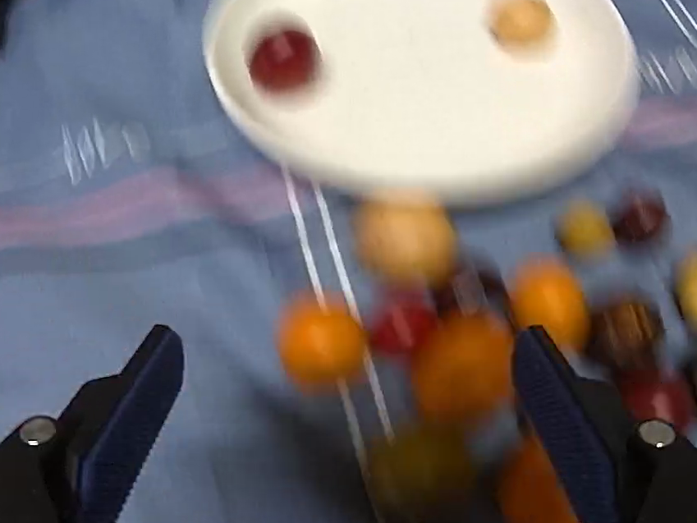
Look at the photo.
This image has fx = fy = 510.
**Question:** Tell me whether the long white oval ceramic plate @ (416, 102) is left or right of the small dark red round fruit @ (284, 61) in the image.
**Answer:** right

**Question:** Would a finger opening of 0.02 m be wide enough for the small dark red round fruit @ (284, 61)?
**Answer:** no

